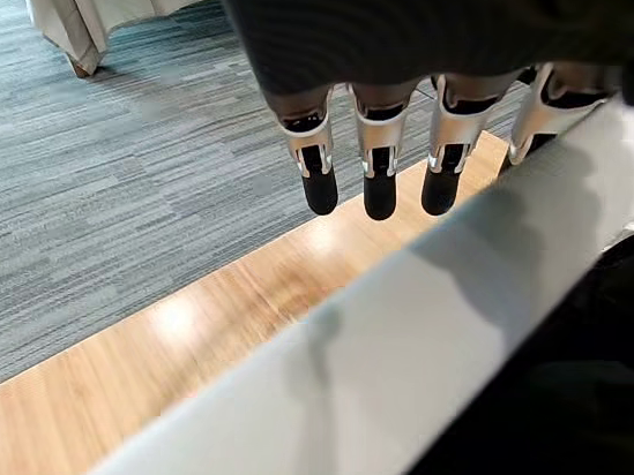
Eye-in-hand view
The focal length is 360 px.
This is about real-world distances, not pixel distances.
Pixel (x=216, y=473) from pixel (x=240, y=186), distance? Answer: ~0.823 meters
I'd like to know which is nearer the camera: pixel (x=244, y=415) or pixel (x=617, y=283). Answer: pixel (x=244, y=415)
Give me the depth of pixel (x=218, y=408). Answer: ~0.075 meters
